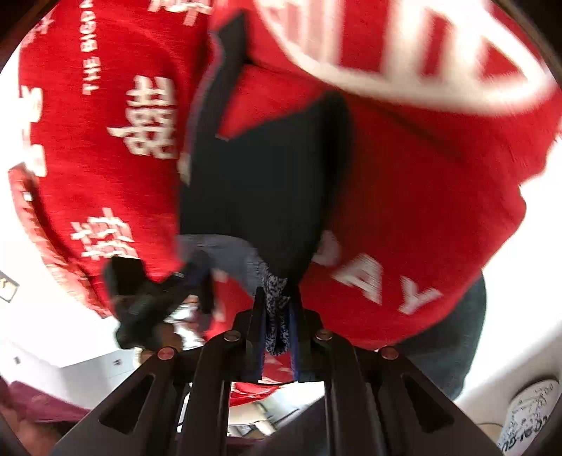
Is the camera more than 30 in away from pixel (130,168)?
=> No.
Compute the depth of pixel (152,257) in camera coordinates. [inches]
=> 26.1 in, roughly.
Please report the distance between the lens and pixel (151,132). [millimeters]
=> The depth is 369 mm.
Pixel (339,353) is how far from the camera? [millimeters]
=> The camera is 66 mm from pixel (339,353).
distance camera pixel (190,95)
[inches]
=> Around 13.3 in.
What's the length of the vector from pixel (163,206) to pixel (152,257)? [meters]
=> I'd say 0.247 m.
